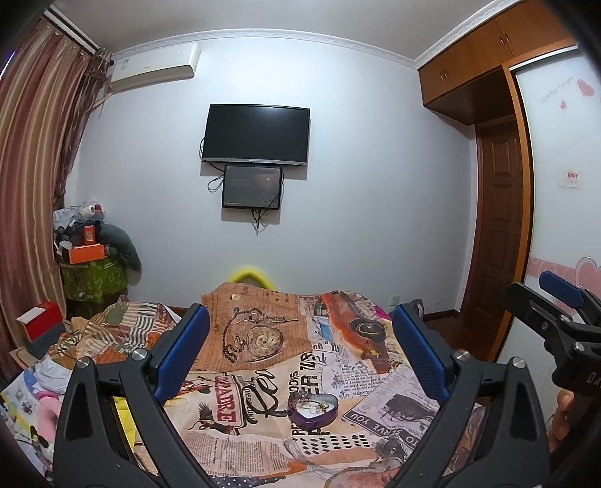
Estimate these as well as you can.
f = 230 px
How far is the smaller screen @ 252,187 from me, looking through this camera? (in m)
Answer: 1.50m.
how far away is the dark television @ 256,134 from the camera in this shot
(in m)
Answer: 1.45m.
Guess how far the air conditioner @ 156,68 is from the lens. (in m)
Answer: 1.16m.
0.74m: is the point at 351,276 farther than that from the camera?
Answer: Yes.
